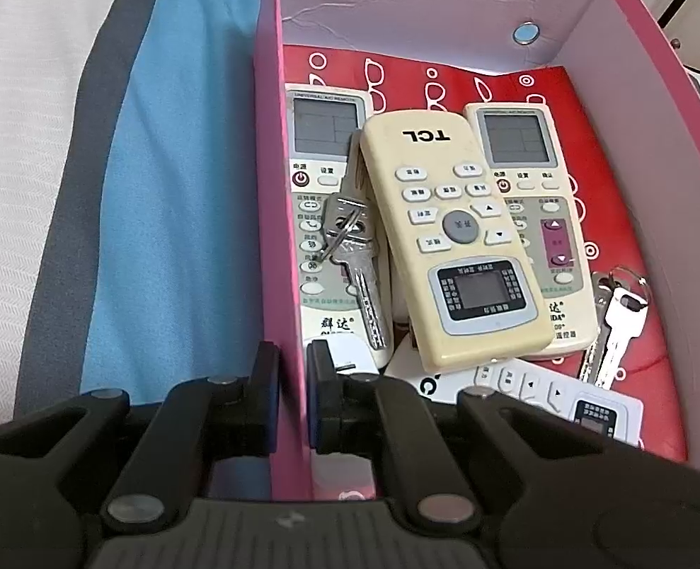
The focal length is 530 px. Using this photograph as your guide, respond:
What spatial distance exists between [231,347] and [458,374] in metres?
0.099

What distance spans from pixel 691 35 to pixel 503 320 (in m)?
1.494

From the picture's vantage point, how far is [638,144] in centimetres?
26.1

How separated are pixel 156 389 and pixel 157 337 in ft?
0.076

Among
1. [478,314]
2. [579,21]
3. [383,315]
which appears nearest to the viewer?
[478,314]

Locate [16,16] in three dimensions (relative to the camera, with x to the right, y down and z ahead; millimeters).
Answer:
(-220, -177, 269)

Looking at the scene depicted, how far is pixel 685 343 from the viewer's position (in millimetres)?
234

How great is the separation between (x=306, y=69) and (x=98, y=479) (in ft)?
0.806

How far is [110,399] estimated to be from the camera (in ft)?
0.284

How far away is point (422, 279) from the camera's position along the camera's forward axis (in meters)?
0.205

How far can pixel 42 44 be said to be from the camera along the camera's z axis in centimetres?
26.3

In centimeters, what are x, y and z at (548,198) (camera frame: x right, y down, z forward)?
(10.6, -4.3, 26.4)

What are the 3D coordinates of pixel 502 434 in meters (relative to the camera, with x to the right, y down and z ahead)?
(0.025, 0.024, 0.081)

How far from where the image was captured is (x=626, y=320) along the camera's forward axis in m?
0.247

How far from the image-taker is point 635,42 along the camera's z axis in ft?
0.814

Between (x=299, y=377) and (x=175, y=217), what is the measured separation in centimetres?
14.9

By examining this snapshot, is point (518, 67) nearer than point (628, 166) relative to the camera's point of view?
No

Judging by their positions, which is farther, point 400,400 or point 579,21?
point 579,21

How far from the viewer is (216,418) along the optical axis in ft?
0.312

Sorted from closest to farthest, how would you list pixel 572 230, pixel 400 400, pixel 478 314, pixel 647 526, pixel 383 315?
pixel 647 526
pixel 400 400
pixel 478 314
pixel 383 315
pixel 572 230

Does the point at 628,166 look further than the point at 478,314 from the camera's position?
Yes

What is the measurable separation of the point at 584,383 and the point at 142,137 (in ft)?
0.822

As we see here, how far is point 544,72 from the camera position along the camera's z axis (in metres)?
0.313
